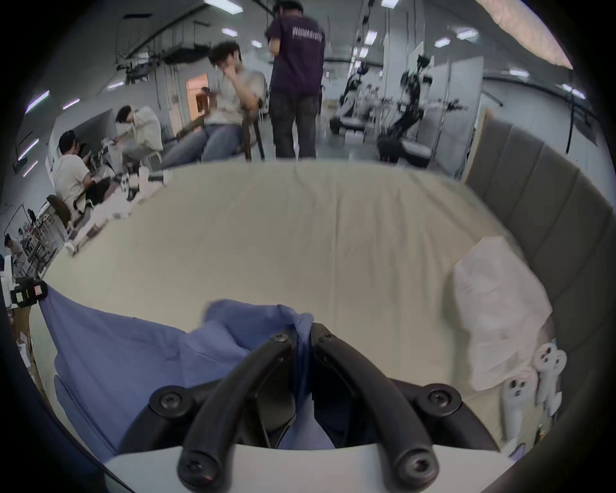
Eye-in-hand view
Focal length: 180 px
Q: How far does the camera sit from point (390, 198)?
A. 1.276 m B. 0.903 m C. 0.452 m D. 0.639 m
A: C.
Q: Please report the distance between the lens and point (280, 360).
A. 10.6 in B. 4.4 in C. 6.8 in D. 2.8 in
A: D.
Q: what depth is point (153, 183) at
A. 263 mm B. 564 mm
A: B.
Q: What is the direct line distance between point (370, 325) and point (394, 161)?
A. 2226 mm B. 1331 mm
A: A.
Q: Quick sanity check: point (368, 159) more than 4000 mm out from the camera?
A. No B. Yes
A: A.
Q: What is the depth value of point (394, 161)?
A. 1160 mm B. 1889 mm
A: B.
